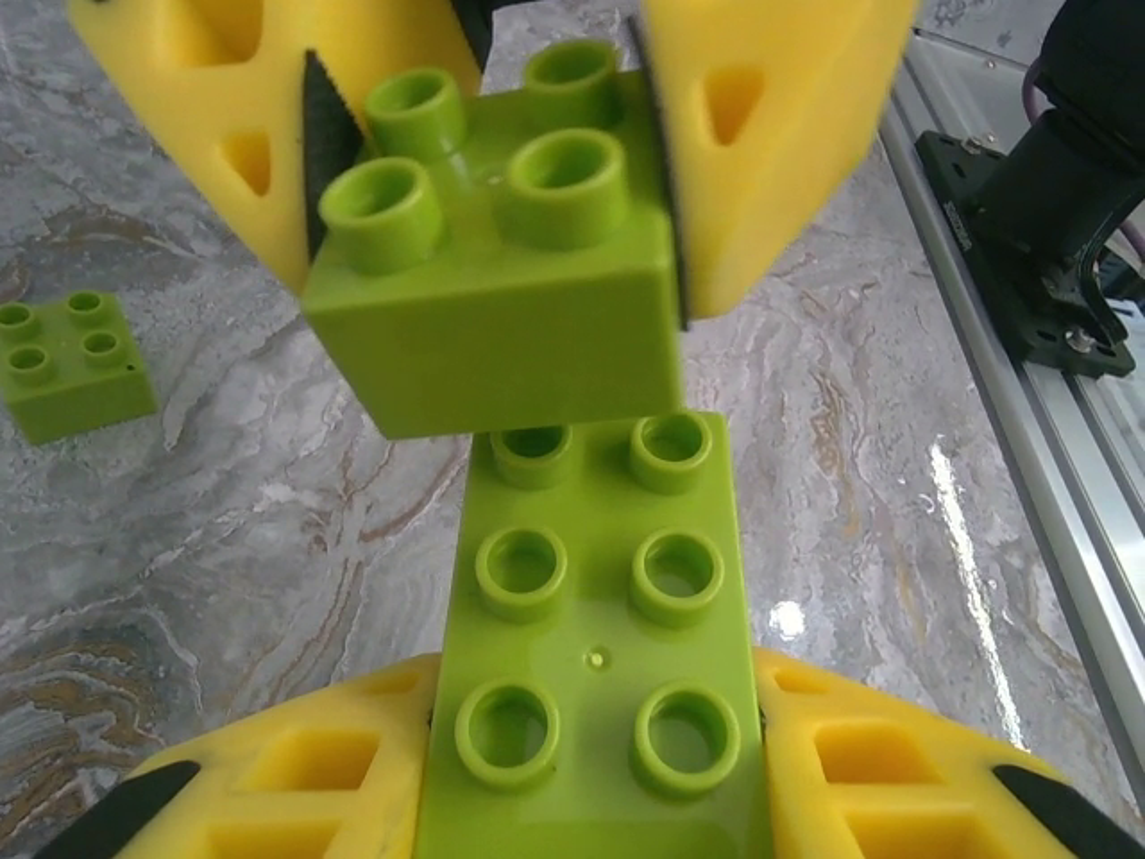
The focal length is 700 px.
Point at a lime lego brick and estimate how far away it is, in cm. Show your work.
Pixel: (594, 734)
Opposite edges: (446, 635), (748, 635)
Apparent size = 748 - 446 = 302 px
True size ≈ 3.0 cm
Distance from the camera = focal length × true size / apparent size = 700 × 3.0 / 302 = 7.0 cm
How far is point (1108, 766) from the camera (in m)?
0.215
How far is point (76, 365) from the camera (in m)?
0.183
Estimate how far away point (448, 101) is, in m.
0.066
